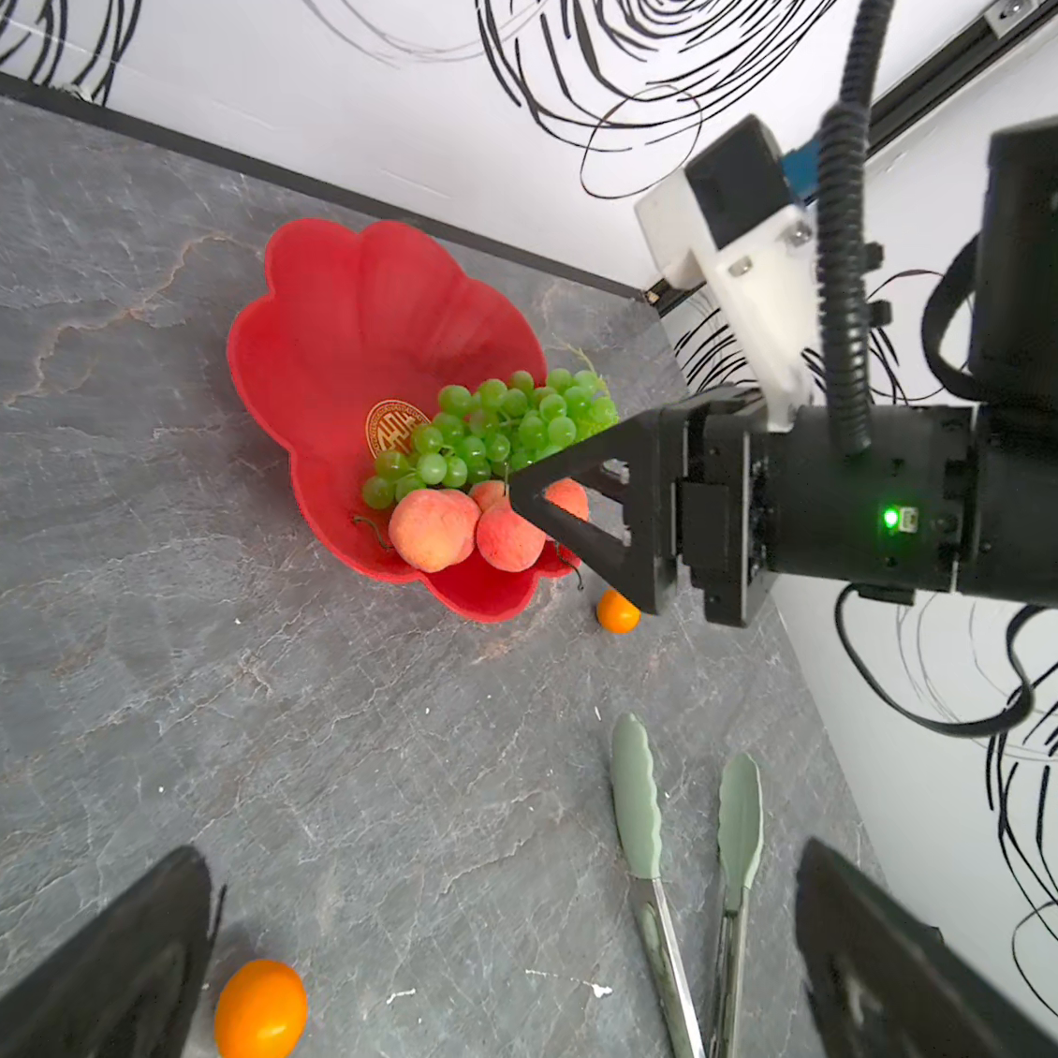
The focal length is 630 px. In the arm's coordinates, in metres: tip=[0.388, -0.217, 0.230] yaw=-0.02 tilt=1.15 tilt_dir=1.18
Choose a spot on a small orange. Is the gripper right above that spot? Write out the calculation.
Small orange: at (259, 1018)
Where the gripper would land: (134, 912)
Offset right in the picture ≈ 0.046 m
Offset up in the picture ≈ -0.032 m
Picture right, in the arm's axes = (cos(yaw), sin(yaw)) = (cos(-0.02), sin(-0.02)) = (1.000, -0.020)
Picture up, in the arm's axes = (-sin(yaw), cos(yaw)) = (0.020, 1.000)
Move = offset right · picture right + offset up · picture up = 0.046 · (1.000, -0.020) + (-0.032) · (0.020, 1.000) = (0.045, -0.033) m
Target = tip + move = (0.388, -0.217) + (0.045, -0.033) = (0.433, -0.250) m
Length of the move = √(0.045² + (-0.033)²) = 0.056 m
Lined up (within 0.02 m)? 0.056 ≥ 0.02, so no
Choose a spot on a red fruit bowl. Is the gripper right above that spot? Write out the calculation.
Red fruit bowl: at (372, 324)
Where the gripper would land: (134, 912)
Offset right in the picture ≈ 0.055 m
Offset up in the picture ≈ 0.319 m
Picture right, in the arm's axes = (cos(yaw), sin(yaw)) = (cos(-0.02), sin(-0.02)) = (1.000, -0.020)
Picture up, in the arm's axes = (-sin(yaw), cos(yaw)) = (0.020, 1.000)
Move = offset right · picture right + offset up · picture up = 0.055 · (1.000, -0.020) + 0.319 · (0.020, 1.000) = (0.061, 0.318) m
Target = tip + move = (0.388, -0.217) + (0.061, 0.318) = (0.449, 0.101) m
Length of the move = √(0.061² + 0.318²) = 0.324 m
Lined up (within 0.02 m)? 0.324 ≥ 0.02, so no
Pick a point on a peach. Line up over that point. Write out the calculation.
Peach: at (433, 519)
Where the gripper would land: (134, 912)
Offset right in the picture ≈ 0.084 m
Offset up in the picture ≈ 0.165 m
Picture right, in the arm's axes = (cos(yaw), sin(yaw)) = (cos(-0.02), sin(-0.02)) = (1.000, -0.020)
Picture up, in the arm's axes = (-sin(yaw), cos(yaw)) = (0.020, 1.000)
Move = offset right · picture right + offset up · picture up = 0.084 · (1.000, -0.020) + 0.165 · (0.020, 1.000) = (0.087, 0.163) m
Target = tip + move = (0.388, -0.217) + (0.087, 0.163) = (0.475, -0.054) m
Length of the move = √(0.087² + 0.163²) = 0.185 m
Lined up before moving (within 0.02 m)? 0.185 ≥ 0.02, so no
